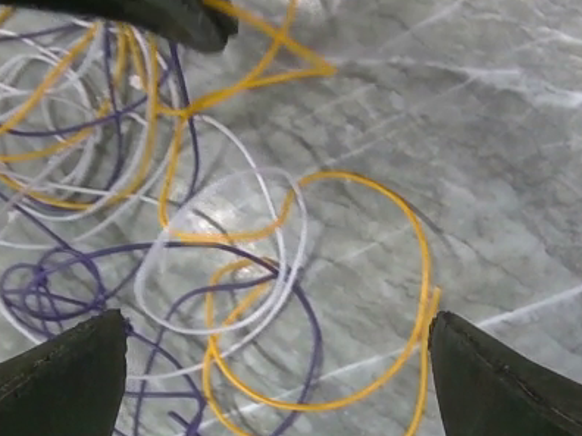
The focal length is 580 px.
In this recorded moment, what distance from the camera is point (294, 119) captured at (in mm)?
220

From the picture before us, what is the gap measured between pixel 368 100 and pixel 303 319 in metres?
0.085

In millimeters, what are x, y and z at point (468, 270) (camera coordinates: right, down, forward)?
(62, 19, 202)

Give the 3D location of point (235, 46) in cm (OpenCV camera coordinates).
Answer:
(-2.1, -6.6, 22.7)

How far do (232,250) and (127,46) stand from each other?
3.72 inches

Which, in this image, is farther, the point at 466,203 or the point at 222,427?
the point at 222,427

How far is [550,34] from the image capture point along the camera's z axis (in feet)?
0.634

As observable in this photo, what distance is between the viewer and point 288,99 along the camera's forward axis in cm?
22.1

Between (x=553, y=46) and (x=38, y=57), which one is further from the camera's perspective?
(x=38, y=57)

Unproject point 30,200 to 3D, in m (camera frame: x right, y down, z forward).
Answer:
(-0.115, -0.008, 0.257)

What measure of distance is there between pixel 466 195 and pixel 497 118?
0.092ft

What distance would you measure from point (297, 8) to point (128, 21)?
70 millimetres

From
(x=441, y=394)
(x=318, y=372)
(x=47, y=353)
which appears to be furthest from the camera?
(x=318, y=372)

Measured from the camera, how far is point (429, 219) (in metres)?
0.205

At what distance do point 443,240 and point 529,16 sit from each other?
8.0 cm

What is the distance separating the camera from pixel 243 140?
0.226 meters

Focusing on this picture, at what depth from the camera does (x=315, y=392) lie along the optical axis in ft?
0.719

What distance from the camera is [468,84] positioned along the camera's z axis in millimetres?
201

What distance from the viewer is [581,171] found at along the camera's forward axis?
0.625 ft

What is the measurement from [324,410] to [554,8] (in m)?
0.163

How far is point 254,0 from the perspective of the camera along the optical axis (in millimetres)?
224

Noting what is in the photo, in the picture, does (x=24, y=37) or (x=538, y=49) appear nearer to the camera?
(x=538, y=49)

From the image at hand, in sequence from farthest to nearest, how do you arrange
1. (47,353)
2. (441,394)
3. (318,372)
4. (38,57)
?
1. (38,57)
2. (318,372)
3. (441,394)
4. (47,353)
